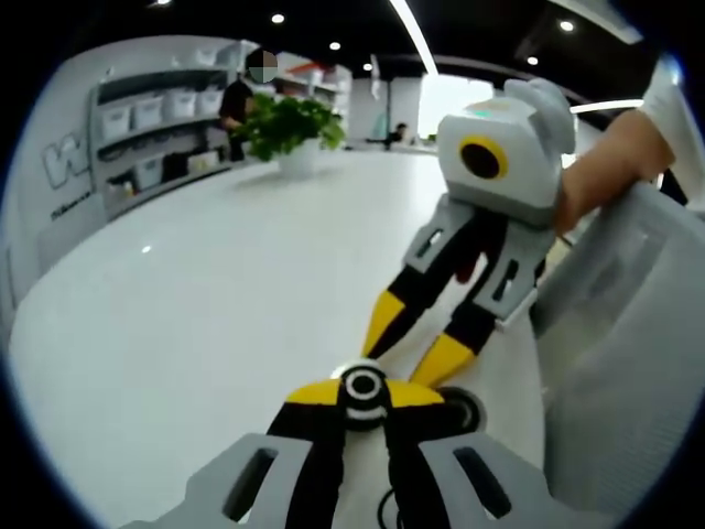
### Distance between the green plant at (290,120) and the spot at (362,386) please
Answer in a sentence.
A straight line from the green plant at (290,120) to the spot at (362,386) would be 71.2cm long.

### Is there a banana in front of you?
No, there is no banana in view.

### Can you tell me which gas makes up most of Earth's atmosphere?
Nitrogen

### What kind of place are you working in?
I'm in an indoor room that looks like an office or workshop, with shelves of bins along the wall.

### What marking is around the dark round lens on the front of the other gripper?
A yellow ring

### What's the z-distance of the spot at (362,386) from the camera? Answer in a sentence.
The distance between the lens and the spot at (362,386) is 12.2cm.

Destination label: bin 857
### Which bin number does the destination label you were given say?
The label says bin 857.

